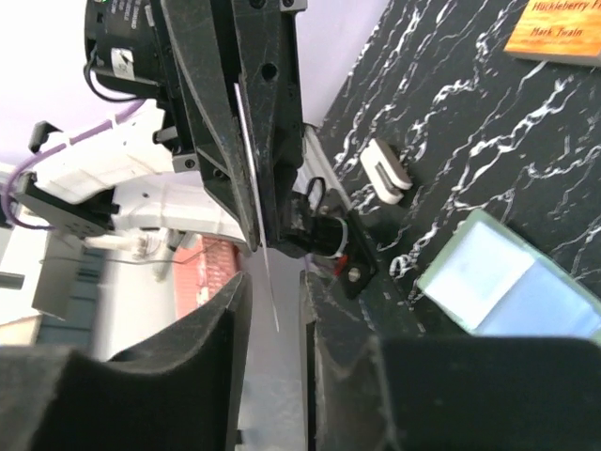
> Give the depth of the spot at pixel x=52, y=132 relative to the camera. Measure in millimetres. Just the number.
445
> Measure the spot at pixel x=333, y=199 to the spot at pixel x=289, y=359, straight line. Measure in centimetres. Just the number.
28.8
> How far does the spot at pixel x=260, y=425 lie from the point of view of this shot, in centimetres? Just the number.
74.8
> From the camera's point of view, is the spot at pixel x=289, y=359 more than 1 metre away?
no
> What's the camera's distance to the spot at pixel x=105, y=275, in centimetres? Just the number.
265.3
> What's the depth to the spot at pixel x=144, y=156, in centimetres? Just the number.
38.0
